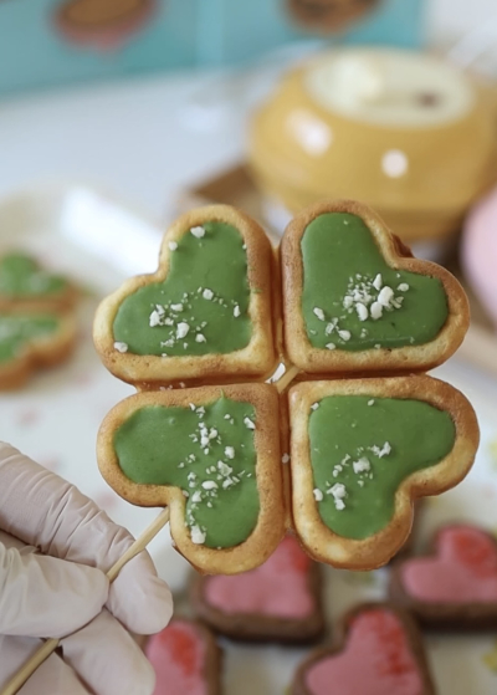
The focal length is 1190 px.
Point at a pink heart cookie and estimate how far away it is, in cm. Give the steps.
Pixel: (265, 598)
Opposite edges: (195, 609), (319, 591)
Apparent size = sqrt((319 - 195)^2 + (609 - 591)^2) = 125 px
True size ≈ 4.6 cm
Distance = focal length * true size / apparent size = 1190 * 4.6 / 125 = 43.8 cm
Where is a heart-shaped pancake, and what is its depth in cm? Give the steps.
Pixel: (372, 460)
Opposite edges: (302, 542), (441, 383)
Apparent size = sqrt((441 - 302)^2 + (542 - 383)^2) = 211 px
True size ≈ 5.5 cm
Distance = focal length * true size / apparent size = 1190 * 5.5 / 211 = 31.0 cm
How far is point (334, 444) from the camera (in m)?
0.313
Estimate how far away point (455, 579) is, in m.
0.440
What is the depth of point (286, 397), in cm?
32.9
